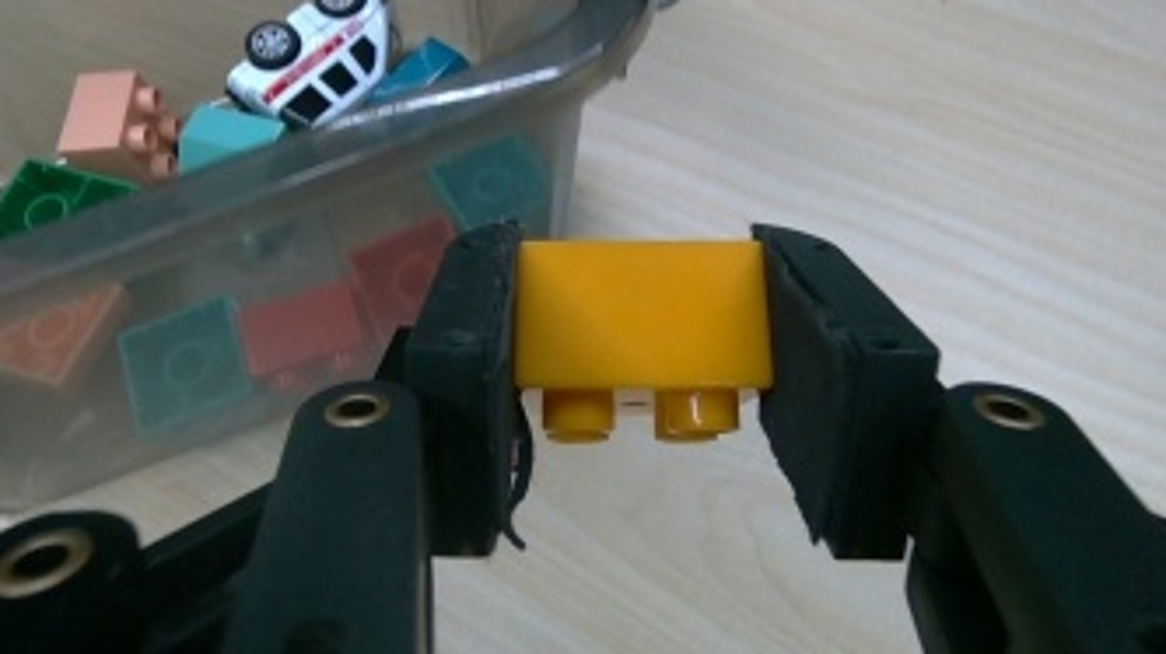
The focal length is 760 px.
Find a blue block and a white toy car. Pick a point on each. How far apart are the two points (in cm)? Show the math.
Blue block: at (222, 131), depth: about 23.6 cm
White toy car: at (309, 68), depth: about 24.0 cm
Offset across the image: about 3.3 cm
Depth offset = 24.0 - 23.6 = 0.4 cm
Distance = sqrt(offset across the image^2 + depth offset^2) = sqrt(3.3^2 + 0.4^2) = 3.3 cm
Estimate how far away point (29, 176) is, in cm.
24.2
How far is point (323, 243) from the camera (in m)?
0.15
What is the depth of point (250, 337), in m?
0.17
